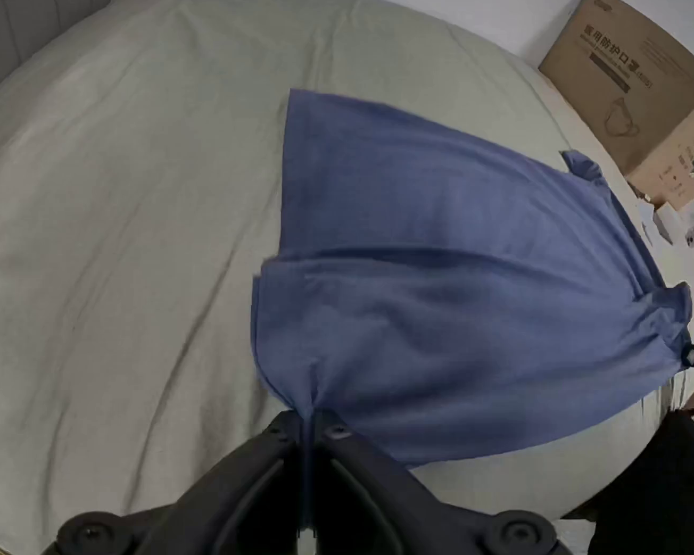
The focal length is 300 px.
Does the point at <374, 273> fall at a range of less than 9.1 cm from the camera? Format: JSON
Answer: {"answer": false}
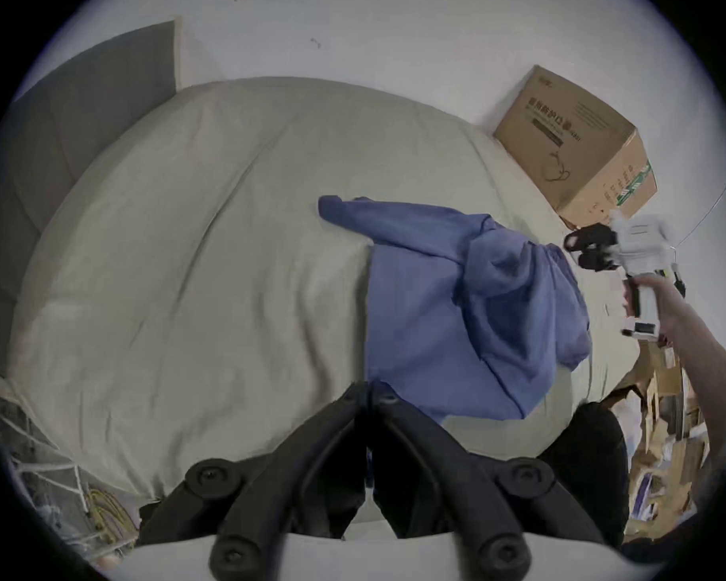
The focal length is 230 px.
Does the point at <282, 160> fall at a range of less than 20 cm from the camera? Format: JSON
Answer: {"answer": false}
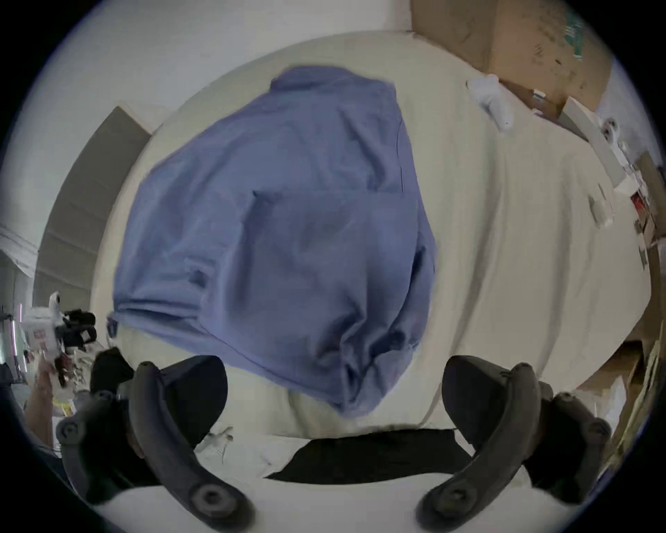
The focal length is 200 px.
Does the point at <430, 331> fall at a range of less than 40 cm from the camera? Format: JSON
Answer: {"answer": true}
